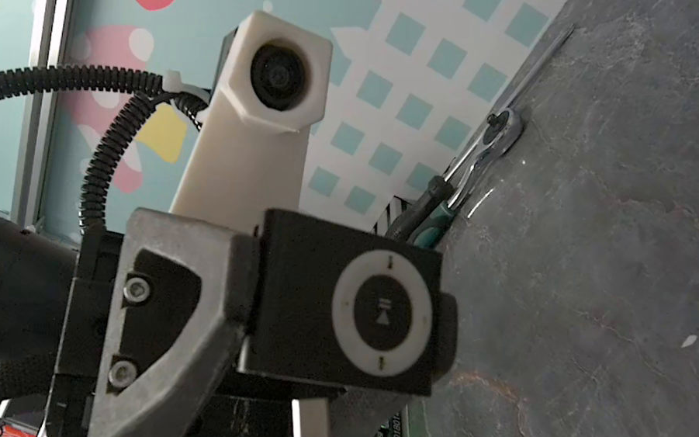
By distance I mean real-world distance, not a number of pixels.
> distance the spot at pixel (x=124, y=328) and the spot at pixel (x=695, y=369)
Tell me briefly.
21.4 cm or so.
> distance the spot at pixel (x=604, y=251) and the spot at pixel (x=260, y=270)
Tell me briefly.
24.6 cm or so.
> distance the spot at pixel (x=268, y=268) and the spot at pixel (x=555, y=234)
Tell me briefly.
27.9 cm or so.
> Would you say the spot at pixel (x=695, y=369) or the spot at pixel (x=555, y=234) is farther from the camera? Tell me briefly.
The spot at pixel (x=555, y=234), by depth.
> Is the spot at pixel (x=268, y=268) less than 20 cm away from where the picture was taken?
Yes
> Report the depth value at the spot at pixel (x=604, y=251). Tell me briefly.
Looks like 28.7 cm.
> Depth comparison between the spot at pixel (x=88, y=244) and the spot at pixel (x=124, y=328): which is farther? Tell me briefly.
The spot at pixel (x=88, y=244) is further.
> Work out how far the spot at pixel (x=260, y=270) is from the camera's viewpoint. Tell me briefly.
Maybe 9.2 cm.
